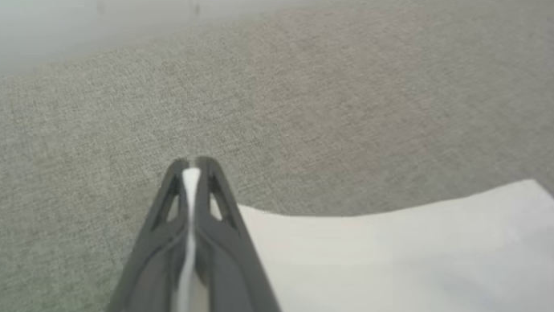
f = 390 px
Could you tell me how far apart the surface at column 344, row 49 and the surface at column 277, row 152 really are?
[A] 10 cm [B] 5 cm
A
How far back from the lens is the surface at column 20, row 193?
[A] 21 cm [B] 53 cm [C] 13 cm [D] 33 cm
C
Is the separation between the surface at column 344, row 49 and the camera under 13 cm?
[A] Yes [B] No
B
